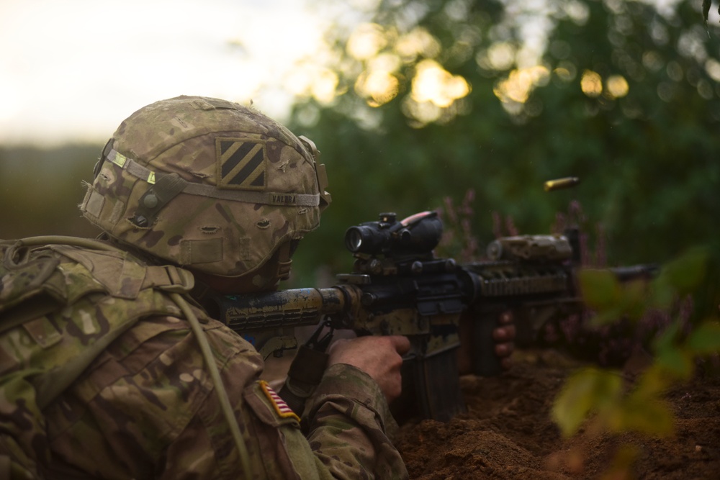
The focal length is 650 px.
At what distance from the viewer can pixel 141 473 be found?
208 centimetres

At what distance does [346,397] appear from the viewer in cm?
273

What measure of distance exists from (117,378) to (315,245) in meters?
6.61

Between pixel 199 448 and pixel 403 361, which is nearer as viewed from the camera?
pixel 199 448

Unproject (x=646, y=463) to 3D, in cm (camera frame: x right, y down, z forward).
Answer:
(104, 81, 237)

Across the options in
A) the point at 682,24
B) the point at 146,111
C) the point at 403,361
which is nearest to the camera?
the point at 146,111

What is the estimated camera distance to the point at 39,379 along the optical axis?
1896 millimetres

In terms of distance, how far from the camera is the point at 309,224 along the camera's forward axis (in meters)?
2.92

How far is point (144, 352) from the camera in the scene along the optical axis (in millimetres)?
2059

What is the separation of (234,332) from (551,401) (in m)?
2.14

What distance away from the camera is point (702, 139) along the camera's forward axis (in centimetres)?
708

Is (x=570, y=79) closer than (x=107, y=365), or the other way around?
(x=107, y=365)

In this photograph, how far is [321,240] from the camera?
861 cm

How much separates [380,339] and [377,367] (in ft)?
0.86

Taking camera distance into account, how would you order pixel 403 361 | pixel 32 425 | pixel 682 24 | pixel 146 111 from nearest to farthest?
1. pixel 32 425
2. pixel 146 111
3. pixel 403 361
4. pixel 682 24

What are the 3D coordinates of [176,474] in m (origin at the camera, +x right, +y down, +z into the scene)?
(-0.57, 0.72, 2.01)

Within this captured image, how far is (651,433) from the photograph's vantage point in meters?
2.48

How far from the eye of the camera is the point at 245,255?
2641mm

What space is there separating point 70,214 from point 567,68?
20.0 feet

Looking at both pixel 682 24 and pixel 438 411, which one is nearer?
pixel 438 411

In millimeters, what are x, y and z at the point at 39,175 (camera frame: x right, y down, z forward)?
(-3701, -739, 7512)

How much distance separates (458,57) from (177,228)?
766 centimetres

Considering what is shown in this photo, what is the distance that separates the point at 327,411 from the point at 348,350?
47 cm
